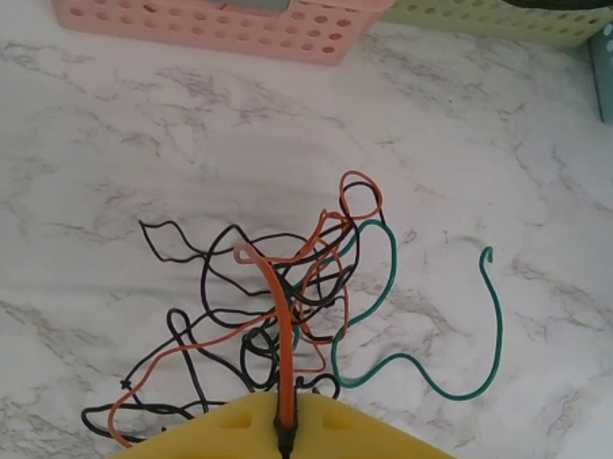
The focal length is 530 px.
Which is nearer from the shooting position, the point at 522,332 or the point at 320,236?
the point at 320,236

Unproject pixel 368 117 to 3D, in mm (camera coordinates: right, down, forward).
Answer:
(44, -81, 390)

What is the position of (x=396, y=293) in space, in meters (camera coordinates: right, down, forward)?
(0.060, 0.043, 0.356)

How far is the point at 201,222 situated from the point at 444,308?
0.173 metres

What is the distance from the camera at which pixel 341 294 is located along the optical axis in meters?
0.344

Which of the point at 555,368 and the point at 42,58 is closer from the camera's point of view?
the point at 42,58

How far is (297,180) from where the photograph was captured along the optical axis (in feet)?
1.180

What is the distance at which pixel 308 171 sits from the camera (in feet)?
1.195

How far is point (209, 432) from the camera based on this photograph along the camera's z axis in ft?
0.243

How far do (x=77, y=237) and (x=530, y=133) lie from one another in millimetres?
343

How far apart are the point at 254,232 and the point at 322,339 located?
0.081m

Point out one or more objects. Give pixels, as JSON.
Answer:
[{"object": "green cable", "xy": [499, 331]}]

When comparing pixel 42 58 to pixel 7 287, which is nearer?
pixel 7 287

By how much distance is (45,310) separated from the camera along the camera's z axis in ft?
0.959

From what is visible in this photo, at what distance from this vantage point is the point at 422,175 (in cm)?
38.8

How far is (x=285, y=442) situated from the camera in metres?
0.076

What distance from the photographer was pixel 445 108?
0.411 metres

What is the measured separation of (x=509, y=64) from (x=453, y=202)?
0.452 ft
